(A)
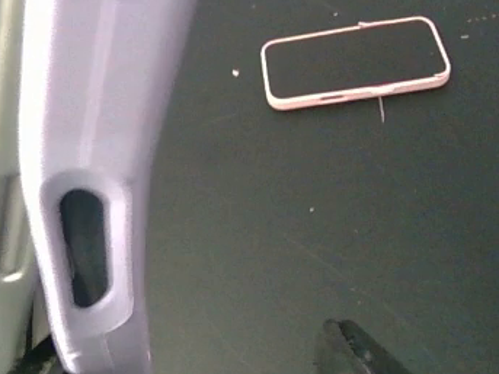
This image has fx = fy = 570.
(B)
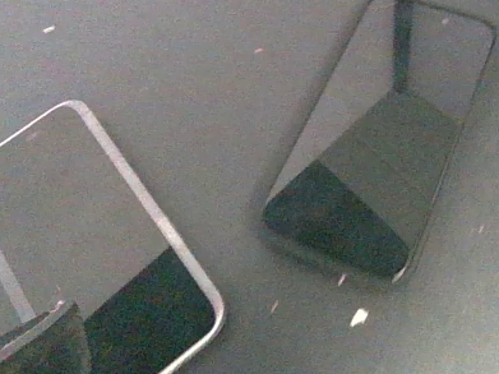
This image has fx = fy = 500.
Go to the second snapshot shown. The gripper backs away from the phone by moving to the right.
